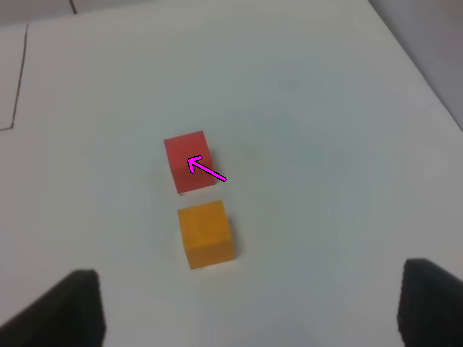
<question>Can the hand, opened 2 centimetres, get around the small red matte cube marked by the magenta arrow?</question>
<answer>Nope.</answer>
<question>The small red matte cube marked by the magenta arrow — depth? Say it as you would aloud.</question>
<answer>Forty-one centimetres.</answer>
